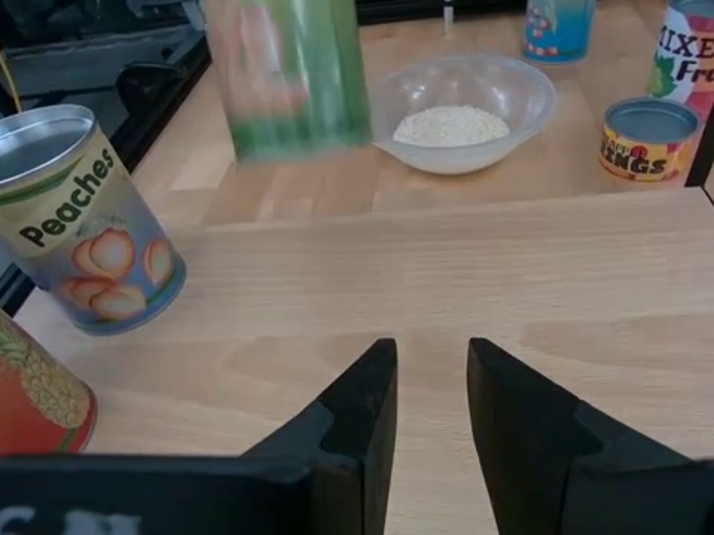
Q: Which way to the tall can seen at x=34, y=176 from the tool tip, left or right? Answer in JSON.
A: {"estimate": "left"}
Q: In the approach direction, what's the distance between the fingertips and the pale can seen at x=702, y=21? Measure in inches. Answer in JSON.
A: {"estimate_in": 11.4}
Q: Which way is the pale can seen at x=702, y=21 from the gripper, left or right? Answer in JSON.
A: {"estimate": "right"}
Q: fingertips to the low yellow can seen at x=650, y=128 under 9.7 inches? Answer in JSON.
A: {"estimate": false}
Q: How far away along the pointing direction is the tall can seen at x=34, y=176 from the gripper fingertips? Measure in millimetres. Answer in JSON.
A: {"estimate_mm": 100}
